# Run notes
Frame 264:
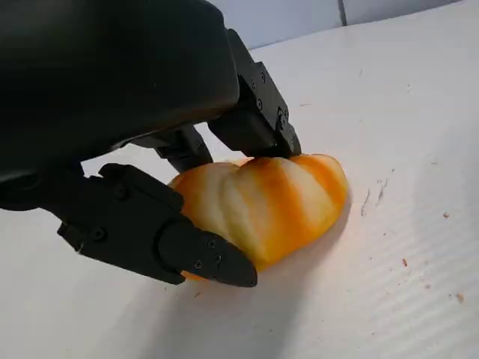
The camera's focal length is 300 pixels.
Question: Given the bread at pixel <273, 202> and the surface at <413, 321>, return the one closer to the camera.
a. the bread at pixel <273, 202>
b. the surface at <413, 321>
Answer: b

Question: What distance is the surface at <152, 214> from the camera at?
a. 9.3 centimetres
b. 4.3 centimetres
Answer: a

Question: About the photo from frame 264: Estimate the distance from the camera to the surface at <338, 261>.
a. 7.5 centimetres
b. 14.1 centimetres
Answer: b

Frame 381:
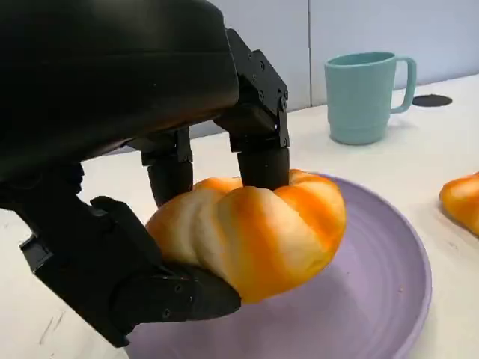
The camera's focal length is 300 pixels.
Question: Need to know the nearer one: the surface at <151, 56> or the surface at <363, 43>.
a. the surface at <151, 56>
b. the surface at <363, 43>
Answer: a

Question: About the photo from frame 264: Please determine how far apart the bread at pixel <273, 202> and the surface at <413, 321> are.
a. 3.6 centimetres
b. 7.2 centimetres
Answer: b

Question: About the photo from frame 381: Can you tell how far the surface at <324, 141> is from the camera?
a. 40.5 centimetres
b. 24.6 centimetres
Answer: a

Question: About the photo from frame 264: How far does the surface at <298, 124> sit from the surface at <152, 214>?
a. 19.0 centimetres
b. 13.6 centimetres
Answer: a

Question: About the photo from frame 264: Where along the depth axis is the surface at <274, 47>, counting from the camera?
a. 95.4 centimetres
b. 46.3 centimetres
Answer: b

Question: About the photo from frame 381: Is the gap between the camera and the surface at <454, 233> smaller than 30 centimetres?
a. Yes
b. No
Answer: a

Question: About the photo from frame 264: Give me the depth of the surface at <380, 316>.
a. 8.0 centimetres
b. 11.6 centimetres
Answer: b

